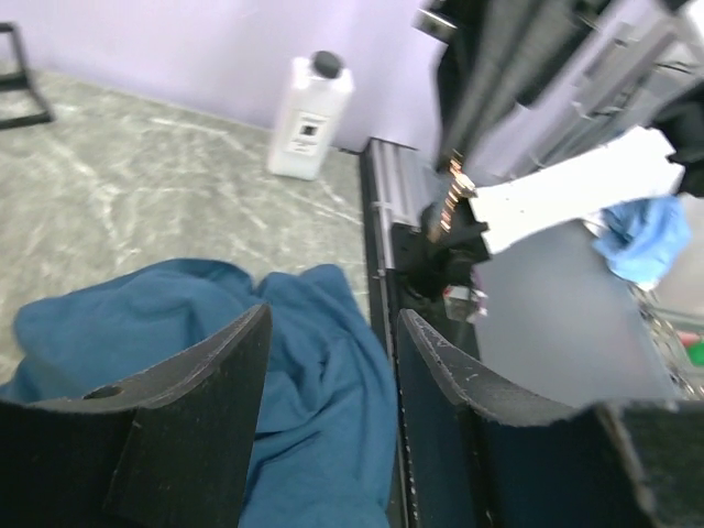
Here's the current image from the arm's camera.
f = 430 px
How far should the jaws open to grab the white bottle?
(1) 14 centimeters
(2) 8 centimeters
2
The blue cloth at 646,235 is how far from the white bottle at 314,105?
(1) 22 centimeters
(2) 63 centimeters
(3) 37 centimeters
2
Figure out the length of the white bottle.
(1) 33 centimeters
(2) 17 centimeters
2
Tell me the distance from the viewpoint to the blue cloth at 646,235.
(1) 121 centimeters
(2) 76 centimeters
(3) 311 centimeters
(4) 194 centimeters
2
